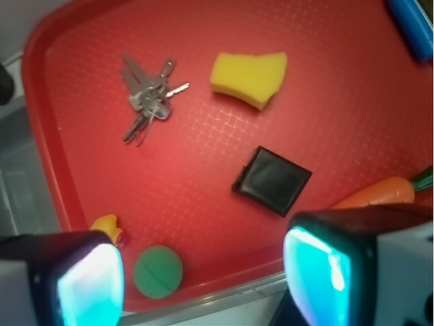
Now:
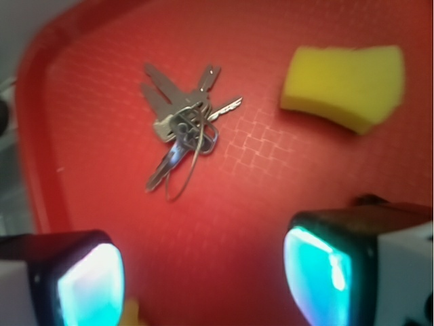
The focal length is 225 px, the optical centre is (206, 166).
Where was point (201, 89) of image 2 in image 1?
[162, 75]
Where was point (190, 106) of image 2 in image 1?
[154, 87]
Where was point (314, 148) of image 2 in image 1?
[233, 118]
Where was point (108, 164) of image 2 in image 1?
[95, 124]
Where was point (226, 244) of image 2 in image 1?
[175, 178]
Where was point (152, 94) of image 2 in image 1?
[128, 76]
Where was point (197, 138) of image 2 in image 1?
[158, 108]
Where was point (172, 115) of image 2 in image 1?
[141, 92]
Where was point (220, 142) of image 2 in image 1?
[173, 112]
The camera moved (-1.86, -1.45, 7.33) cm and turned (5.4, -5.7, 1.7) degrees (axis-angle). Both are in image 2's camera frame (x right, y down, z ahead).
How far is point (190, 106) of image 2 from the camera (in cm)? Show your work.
In image 1: (154, 87)
Lens distortion: small
With the camera's turn undone = (154, 87) rotated by (-5.4, 5.7, -1.7) degrees = (176, 112)
Disparity in x = 176 - 190 = -14 px
Pixels from centre = 176 - 206 = -30 px
Depth = (focal length · move right - pixels from centre · move ahead) / disparity = (225 · (-1.86) - (-30) · 7.33) / (-14) = (-418.5 - (-219.9)) / (-14) = -198.6 / (-14) = 14.2 cm
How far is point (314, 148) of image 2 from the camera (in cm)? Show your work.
In image 1: (233, 118)
Lens distortion: small
With the camera's turn undone = (233, 118) rotated by (-5.4, 5.7, -1.7) degrees = (254, 138)
Disparity in x = 254 - 314 = -60 px
Pixels from centre = 254 - 206 = 48 px
Depth = (focal length · move right - pixels from centre · move ahead) / disparity = (225 · (-1.86) - 48 · 7.33) / (-60) = (-418.5 - 351.84) / (-60) = -770.34 / (-60) = 12.8 cm
